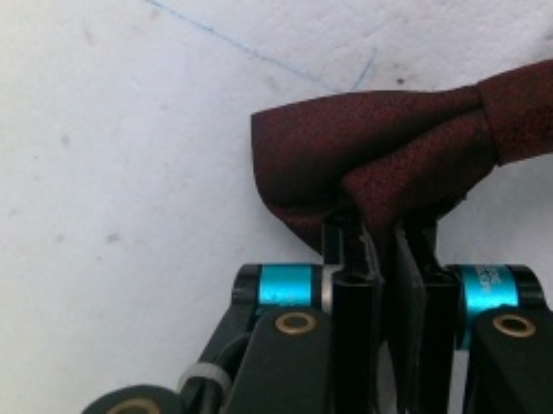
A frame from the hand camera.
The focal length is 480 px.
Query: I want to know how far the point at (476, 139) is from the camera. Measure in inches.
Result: About 3.2 inches
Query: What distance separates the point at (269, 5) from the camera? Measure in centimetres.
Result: About 12.8 centimetres
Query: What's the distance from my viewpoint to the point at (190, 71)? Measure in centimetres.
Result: About 13.3 centimetres
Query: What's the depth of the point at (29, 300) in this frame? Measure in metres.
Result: About 0.143 metres
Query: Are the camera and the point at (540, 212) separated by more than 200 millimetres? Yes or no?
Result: No
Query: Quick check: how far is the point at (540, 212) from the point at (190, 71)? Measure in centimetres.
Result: About 9.6 centimetres
